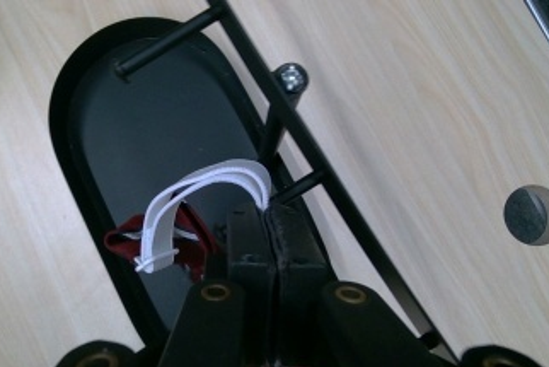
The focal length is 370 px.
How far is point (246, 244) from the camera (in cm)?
8.4
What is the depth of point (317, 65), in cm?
31.1
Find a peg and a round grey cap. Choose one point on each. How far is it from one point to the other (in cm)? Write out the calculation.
Peg: at (302, 186), depth ≈ 10.0 cm
Round grey cap: at (534, 215), depth ≈ 29.7 cm
Difference across the image ≈ 23.0 cm
Depth difference = 29.7 − 10.0 = 19.7 cm
Distance = √(difference across the image² + depth difference²) = √(23.0² + 19.7²) = 30.3 cm
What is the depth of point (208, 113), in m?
0.308
